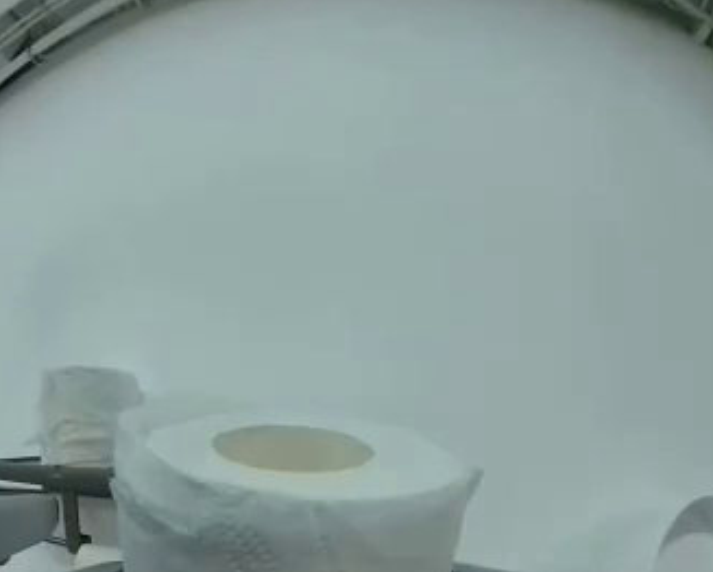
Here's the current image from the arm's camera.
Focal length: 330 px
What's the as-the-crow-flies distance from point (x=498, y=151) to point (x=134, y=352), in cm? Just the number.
55.1
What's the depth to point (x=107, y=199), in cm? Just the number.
45.8
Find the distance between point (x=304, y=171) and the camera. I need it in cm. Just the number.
45.3
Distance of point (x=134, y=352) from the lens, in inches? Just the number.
13.4
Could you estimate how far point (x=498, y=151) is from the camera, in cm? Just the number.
47.4
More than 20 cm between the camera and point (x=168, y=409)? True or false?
true
